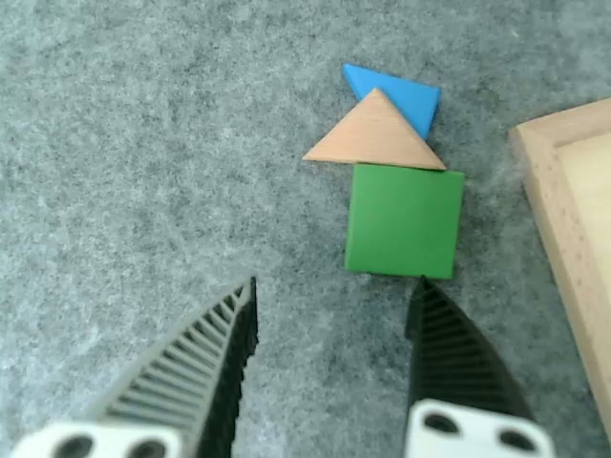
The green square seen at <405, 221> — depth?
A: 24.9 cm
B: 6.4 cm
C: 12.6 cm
C
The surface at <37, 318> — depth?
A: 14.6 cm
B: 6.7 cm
A
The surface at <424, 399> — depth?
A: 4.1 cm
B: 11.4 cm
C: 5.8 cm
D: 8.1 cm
D
